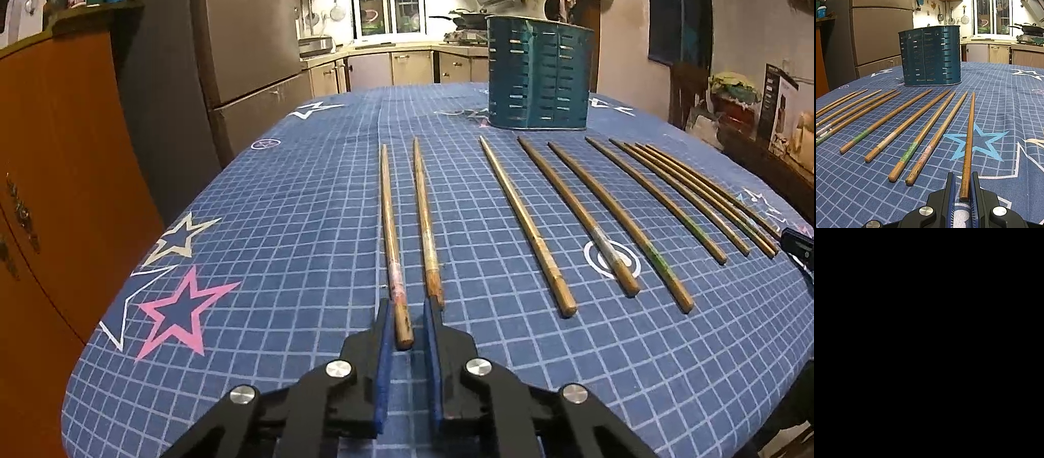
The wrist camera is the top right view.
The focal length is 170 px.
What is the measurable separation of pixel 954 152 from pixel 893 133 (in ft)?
0.27

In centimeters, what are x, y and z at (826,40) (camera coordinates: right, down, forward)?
(-74.8, -52.5, 99.0)

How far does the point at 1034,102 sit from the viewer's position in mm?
262

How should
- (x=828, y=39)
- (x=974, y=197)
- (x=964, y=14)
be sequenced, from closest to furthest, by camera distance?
(x=974, y=197) < (x=828, y=39) < (x=964, y=14)

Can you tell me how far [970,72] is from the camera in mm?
513

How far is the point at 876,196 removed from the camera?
0.12 m

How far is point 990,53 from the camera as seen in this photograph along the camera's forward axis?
2.72m

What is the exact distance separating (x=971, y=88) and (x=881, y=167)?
26.6 cm

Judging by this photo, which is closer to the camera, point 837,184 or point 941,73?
point 837,184

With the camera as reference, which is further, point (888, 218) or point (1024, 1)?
point (1024, 1)

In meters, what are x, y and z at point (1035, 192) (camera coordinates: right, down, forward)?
(0.077, 0.058, 0.102)

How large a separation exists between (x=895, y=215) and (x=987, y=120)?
164 millimetres

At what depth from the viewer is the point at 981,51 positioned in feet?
9.10

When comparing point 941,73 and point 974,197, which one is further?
point 941,73

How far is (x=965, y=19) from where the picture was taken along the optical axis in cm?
304.8

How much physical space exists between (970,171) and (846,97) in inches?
16.34

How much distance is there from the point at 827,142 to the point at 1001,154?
9.04 inches

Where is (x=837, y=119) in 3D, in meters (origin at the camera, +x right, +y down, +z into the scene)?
(-0.169, 0.005, 0.284)

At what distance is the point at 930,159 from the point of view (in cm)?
16.0

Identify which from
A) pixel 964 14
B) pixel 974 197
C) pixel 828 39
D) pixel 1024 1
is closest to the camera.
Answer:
pixel 974 197

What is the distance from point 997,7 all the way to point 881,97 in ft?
11.46

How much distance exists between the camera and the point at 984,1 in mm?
2845

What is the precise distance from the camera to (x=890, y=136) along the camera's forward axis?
0.20m
